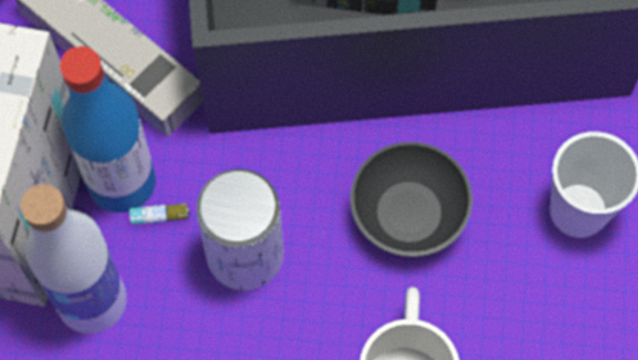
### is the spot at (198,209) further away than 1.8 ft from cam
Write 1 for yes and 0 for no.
1

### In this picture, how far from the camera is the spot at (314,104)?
I'd estimate 4 ft.

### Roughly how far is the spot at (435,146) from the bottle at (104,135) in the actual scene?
My estimate is 1 ft.

